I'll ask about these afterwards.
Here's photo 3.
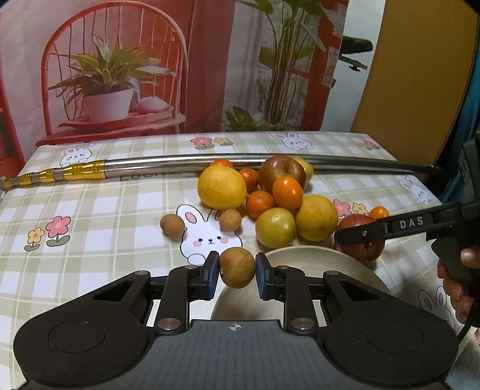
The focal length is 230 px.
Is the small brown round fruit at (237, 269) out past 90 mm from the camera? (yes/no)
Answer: Yes
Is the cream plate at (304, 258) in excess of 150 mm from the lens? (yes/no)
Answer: Yes
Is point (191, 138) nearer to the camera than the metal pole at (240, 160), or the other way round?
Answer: The metal pole at (240, 160)
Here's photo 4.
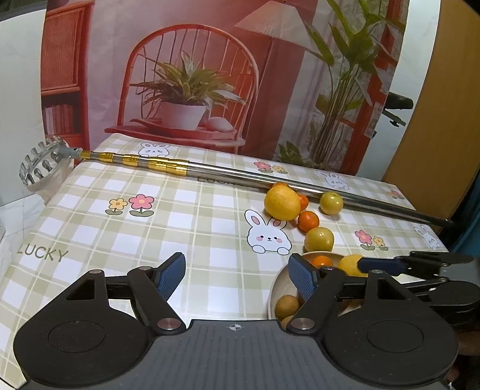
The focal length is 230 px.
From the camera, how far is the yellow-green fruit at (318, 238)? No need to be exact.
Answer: 312 mm
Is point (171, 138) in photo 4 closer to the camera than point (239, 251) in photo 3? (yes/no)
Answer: No
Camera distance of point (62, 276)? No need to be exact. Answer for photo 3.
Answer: 183 mm
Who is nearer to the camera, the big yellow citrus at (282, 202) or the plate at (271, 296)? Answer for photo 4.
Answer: The plate
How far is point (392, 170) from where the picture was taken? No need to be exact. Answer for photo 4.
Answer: 691 mm
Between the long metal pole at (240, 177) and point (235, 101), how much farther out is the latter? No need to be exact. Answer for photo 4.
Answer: 228 mm
